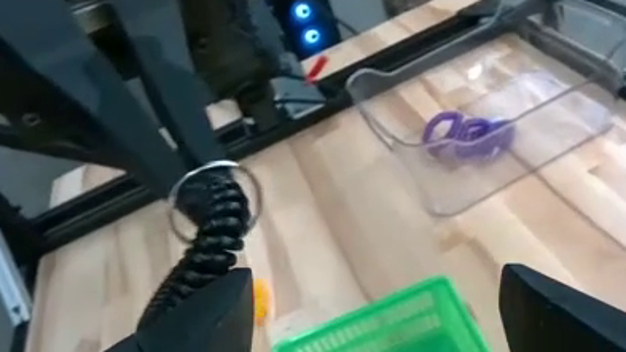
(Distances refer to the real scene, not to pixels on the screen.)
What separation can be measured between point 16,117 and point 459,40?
0.665 metres

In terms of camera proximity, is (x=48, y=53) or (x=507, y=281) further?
(x=48, y=53)

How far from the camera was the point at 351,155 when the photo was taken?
2.123ft

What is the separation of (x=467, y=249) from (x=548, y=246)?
0.072 meters

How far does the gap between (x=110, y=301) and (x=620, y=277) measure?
1.728 ft

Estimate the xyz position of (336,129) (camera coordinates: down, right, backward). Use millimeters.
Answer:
(-61, 33, -697)

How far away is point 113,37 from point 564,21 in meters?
0.544

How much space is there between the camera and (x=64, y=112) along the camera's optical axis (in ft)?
0.523

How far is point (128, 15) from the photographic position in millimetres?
146

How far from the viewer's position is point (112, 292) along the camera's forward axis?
612 millimetres

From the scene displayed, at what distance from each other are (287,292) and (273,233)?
0.298 feet

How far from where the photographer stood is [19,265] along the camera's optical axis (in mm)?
697

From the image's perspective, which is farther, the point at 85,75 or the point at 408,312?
the point at 408,312

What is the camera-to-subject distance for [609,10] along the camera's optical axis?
225.2cm

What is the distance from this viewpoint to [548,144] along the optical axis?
51.4cm

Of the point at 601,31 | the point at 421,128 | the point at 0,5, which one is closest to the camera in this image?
the point at 0,5

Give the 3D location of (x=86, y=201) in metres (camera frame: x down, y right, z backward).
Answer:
(0.037, -0.318, -0.745)

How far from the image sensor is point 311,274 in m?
0.526

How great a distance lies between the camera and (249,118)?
0.718m

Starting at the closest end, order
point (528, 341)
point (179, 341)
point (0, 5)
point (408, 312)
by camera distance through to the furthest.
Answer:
1. point (179, 341)
2. point (528, 341)
3. point (0, 5)
4. point (408, 312)

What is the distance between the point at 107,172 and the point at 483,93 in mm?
557

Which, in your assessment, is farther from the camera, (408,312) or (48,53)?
(408,312)

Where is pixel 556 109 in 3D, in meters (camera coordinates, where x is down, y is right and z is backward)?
(-0.064, 0.235, -0.491)
